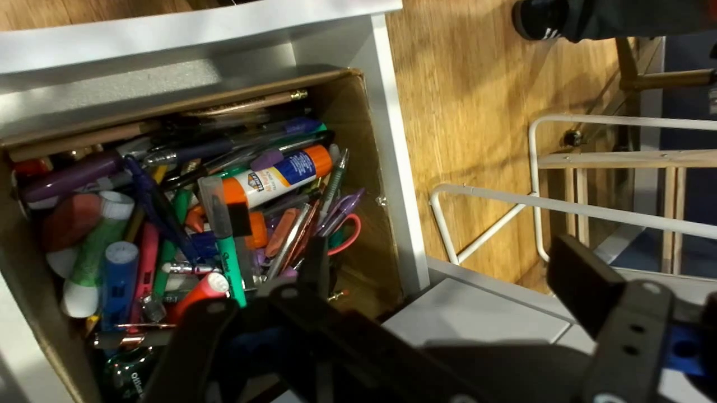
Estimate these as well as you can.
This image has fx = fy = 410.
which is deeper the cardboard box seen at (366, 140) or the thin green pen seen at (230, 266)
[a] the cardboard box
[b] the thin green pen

a

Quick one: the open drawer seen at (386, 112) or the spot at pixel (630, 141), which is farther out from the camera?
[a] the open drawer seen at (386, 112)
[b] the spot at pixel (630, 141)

b

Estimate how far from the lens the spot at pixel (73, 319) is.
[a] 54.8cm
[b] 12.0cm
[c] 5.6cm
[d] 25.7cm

d

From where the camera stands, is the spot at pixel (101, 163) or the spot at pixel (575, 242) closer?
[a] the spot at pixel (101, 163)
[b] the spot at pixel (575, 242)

b

